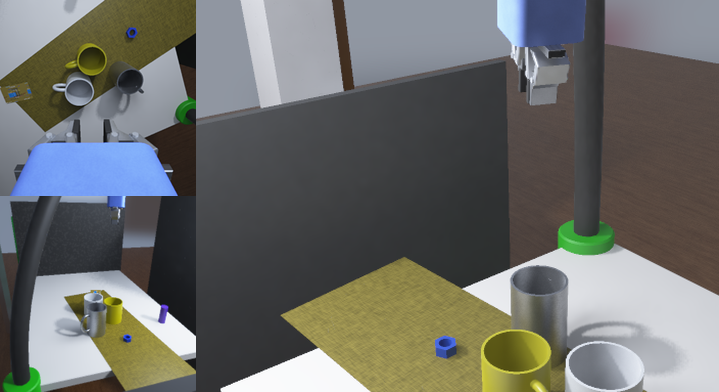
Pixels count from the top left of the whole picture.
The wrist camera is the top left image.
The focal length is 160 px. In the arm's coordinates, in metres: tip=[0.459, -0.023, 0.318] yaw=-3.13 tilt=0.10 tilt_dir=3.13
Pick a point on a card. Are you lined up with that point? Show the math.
Card: pixel (16, 92)
Spot straight below the gripper: (79, 67)
Error right in the picture ≈ -0.196 m
Error up in the picture ≈ -0.088 m
Picture right, in the arm's axes = (cos(yaw), sin(yaw)) = (cos(-3.13), sin(-3.13)) = (-1.000, -0.012)
Picture up, in the arm's axes = (-sin(yaw), cos(yaw)) = (0.012, -1.000)
Move = error right × picture right + error up × picture up = -0.196 × (-1.000, -0.012) + (-0.088) × (0.012, -1.000) = (0.195, 0.090) m
Target = tip + move = (0.459, -0.023) + (0.195, 0.090) = (0.654, 0.067) m
Length of the move = √(0.195² + 0.090²) = 0.215 m
Lined up (within 0.02 m)? 0.215 ≥ 0.02, so no
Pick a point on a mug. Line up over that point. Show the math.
Mug: pixel (89, 60)
Spot straight below the gripper: (79, 67)
Error right in the picture ≈ 0.032 m
Error up in the picture ≈ 0.004 m
Picture right, in the arm's axes = (cos(yaw), sin(yaw)) = (cos(-3.13), sin(-3.13)) = (-1.000, -0.012)
Picture up, in the arm's axes = (-sin(yaw), cos(yaw)) = (0.012, -1.000)
Move = error right × picture right + error up × picture up = 0.032 × (-1.000, -0.012) + 0.004 × (0.012, -1.000) = (-0.032, -0.004) m
Target = tip + move = (0.459, -0.023) + (-0.032, -0.004) = (0.427, -0.027) m
Length of the move = √((-0.032)² + (-0.004)²) = 0.032 m
Lined up already (within 0.02 m)? 0.032 ≥ 0.02, so no
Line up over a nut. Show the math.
Nut: pixel (134, 32)
Spot straight below the gripper: (79, 67)
Error right in the picture ≈ 0.159 m
Error up in the picture ≈ 0.076 m
Picture right, in the arm's axes = (cos(yaw), sin(yaw)) = (cos(-3.13), sin(-3.13)) = (-1.000, -0.012)
Picture up, in the arm's axes = (-sin(yaw), cos(yaw)) = (0.012, -1.000)
Move = error right × picture right + error up × picture up = 0.159 × (-1.000, -0.012) + 0.076 × (0.012, -1.000) = (-0.158, -0.078) m
Target = tip + move = (0.459, -0.023) + (-0.158, -0.078) = (0.301, -0.101) m
Length of the move = √((-0.158)² + (-0.078)²) = 0.176 m
Lined up already (within 0.02 m)? 0.176 ≥ 0.02, so no
